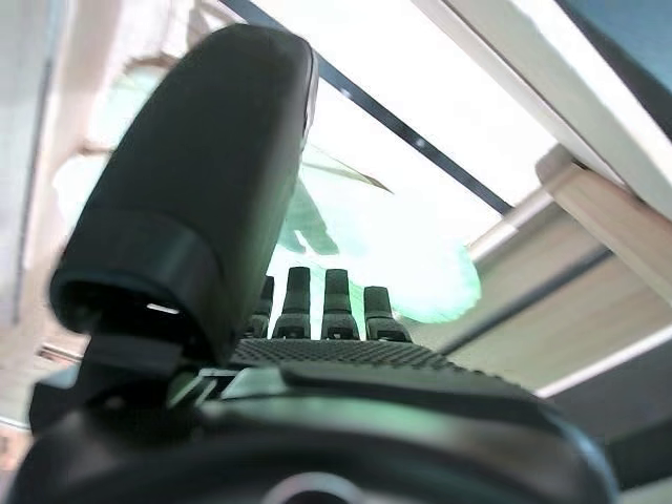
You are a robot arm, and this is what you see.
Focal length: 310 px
Q: Roughly how far is the surface at (159, 365) from the surface at (473, 237) in the actual scene?
(1) 3.4 in
(2) 12.8 in
(3) 6.6 in
A: (2)
Q: Verify: the surface at (159, 365) has smaller depth from the camera than the surface at (473, 237).
(1) Yes
(2) No
A: (1)
Q: The surface at (121, 385) closer than 4 in to the lens?
(1) Yes
(2) No
A: (1)
